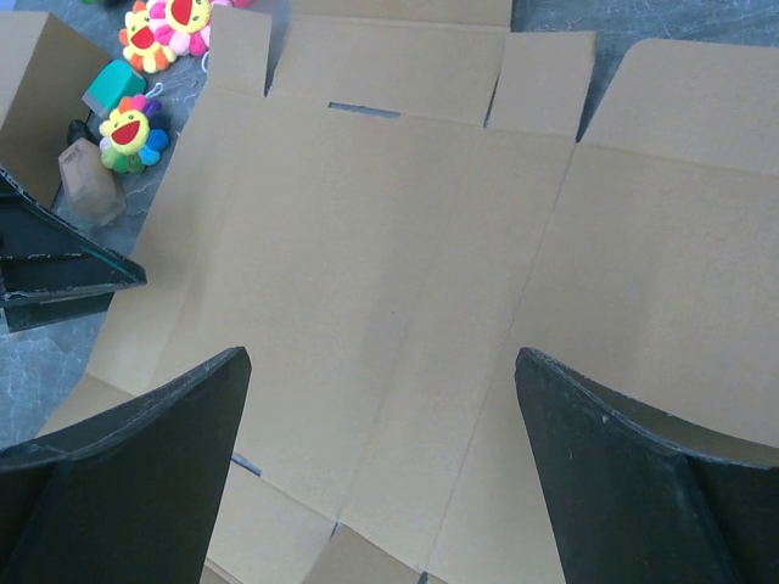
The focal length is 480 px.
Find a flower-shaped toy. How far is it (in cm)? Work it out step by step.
Location: (134, 145)
Endpoints: (134, 96), (134, 172)
Size in the image = 172 − 96 = 76 px
True size ≈ 6.7 cm
Distance from the camera = focal length × true size ÷ size in the image = 480 × 6.7 ÷ 76 = 42.3 cm
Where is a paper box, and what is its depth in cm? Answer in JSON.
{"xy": [382, 256], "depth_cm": 30.6}
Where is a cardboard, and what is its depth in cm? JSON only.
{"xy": [46, 55], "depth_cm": 41.3}
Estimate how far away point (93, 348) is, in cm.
38.7
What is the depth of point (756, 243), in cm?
23.2
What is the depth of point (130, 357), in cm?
36.8
